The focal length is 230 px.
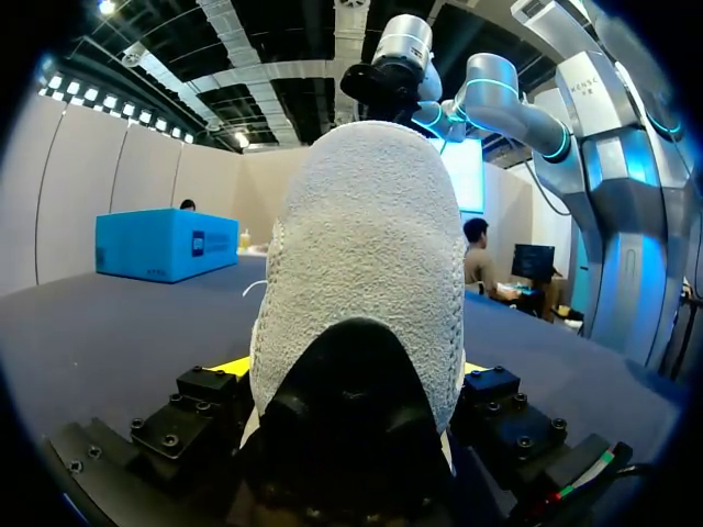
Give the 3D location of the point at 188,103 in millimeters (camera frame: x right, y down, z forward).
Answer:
(-3717, -3817, 3319)

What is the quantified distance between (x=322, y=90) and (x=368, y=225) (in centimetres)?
511.7

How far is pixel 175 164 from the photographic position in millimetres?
1746

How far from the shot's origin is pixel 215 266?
53.5 centimetres

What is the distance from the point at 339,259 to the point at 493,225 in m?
2.661

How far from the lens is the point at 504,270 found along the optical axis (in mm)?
2260

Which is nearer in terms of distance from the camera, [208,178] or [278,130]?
[208,178]

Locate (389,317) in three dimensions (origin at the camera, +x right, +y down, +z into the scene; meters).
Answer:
(0.011, 0.014, 0.065)

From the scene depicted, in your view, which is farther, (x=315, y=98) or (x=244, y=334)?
(x=315, y=98)

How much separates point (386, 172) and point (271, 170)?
2.657 metres

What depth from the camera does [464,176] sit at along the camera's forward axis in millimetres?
1618

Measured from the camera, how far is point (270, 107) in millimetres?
3961

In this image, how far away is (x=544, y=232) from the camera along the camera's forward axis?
2.156 metres

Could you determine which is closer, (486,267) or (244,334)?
(244,334)

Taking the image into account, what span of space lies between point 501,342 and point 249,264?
0.702 m

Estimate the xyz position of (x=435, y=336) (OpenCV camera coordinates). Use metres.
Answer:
(0.026, 0.021, 0.066)

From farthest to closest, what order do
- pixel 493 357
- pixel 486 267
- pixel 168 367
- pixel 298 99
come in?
pixel 298 99
pixel 486 267
pixel 493 357
pixel 168 367

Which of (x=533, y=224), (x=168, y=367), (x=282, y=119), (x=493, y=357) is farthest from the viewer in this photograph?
(x=282, y=119)

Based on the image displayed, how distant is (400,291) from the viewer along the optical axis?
6.8cm

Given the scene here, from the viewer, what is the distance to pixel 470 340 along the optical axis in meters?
0.221

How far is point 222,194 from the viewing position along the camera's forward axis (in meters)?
2.285

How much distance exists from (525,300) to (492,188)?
1259 millimetres

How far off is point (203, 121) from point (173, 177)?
417.3 cm
